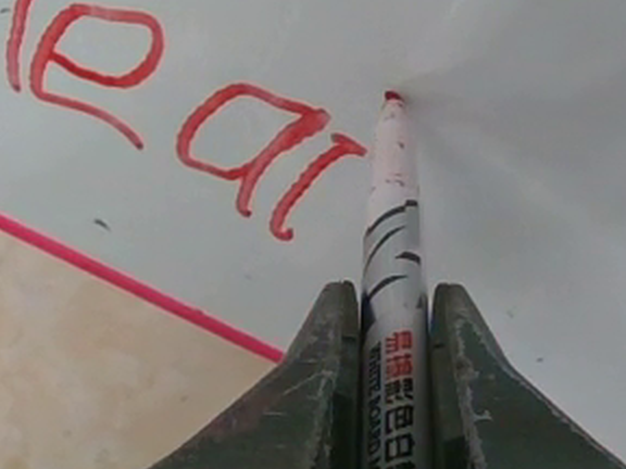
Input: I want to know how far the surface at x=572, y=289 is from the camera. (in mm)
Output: Around 211 mm
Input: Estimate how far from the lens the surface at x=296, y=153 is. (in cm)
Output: Around 21.1 cm
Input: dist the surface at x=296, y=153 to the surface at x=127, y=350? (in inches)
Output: Around 5.2 in
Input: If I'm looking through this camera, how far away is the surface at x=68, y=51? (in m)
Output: Around 0.213 m
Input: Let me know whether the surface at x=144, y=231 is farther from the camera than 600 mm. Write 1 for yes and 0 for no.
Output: 0
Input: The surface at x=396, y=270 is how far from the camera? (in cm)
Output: Around 14.1 cm
